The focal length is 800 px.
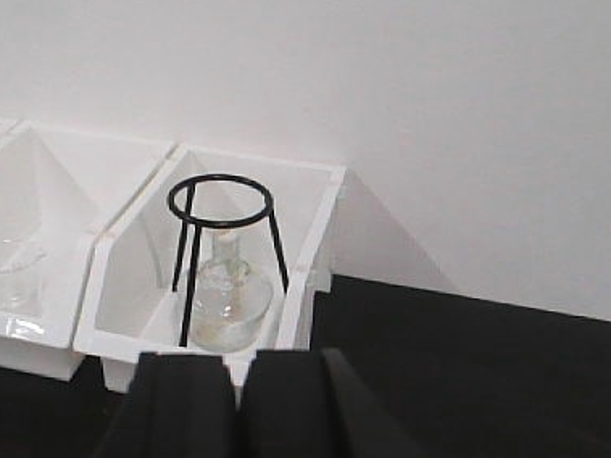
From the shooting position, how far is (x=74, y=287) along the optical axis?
563 mm

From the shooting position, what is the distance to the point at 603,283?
0.72 m

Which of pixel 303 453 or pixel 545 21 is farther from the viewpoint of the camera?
pixel 545 21

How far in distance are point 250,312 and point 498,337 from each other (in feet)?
0.70

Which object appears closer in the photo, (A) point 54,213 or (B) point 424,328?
(B) point 424,328

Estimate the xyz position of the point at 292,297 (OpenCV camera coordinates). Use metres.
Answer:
(-0.009, 0.047, 0.548)

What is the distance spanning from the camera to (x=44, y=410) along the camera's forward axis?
0.58 metres

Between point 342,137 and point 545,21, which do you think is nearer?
point 545,21

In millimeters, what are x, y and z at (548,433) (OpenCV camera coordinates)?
(174, 147, 607)

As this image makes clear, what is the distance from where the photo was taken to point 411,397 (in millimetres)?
626

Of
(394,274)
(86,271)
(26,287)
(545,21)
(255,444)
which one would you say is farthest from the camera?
(394,274)

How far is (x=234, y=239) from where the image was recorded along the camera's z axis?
61.4 centimetres

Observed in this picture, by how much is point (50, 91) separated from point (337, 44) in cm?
27.5

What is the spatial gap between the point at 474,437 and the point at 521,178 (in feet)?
0.72

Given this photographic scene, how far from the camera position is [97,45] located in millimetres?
697

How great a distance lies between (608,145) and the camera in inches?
26.01

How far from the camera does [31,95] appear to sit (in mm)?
735

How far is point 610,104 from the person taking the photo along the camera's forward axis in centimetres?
64.4

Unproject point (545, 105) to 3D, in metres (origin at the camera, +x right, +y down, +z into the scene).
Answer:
(0.189, -0.098, 0.653)

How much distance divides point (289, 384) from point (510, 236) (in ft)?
2.07

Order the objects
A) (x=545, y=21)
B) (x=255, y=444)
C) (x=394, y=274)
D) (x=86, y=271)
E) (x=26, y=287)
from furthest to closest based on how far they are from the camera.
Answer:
(x=394, y=274) > (x=26, y=287) > (x=545, y=21) > (x=86, y=271) > (x=255, y=444)

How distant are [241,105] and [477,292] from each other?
274 millimetres

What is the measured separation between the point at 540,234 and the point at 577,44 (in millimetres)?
166
